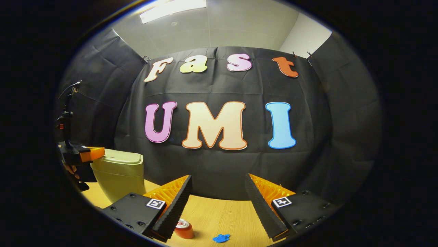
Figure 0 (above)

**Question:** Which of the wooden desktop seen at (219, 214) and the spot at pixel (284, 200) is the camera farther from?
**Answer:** The wooden desktop seen at (219, 214)

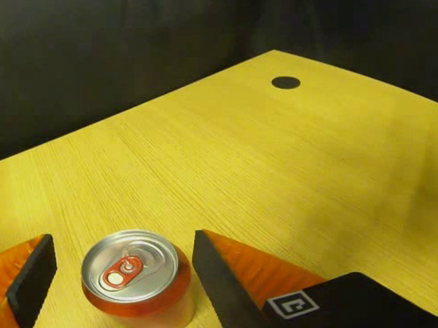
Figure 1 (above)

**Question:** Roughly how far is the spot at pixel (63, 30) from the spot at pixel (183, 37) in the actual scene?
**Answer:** ~23.0 centimetres

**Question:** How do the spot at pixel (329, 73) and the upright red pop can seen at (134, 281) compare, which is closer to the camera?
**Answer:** The upright red pop can seen at (134, 281)

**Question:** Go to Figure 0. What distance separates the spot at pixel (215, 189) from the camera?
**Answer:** ~53.9 centimetres

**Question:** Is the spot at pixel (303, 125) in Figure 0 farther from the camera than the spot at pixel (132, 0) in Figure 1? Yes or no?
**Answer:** Yes

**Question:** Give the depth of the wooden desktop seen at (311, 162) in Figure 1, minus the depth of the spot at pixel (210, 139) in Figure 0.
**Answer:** -22.0 centimetres

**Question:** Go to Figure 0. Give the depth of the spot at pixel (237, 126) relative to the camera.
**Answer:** ~55.9 centimetres

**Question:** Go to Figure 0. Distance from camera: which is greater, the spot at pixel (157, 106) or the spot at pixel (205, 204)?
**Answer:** The spot at pixel (157, 106)

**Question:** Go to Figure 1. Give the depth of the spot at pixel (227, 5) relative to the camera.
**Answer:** ~53.0 centimetres

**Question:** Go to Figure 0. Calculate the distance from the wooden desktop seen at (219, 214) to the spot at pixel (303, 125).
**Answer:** ~68.2 centimetres

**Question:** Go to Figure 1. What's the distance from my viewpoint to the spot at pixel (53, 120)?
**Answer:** ~43.3 centimetres

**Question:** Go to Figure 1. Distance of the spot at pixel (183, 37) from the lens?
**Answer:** ~49.7 centimetres

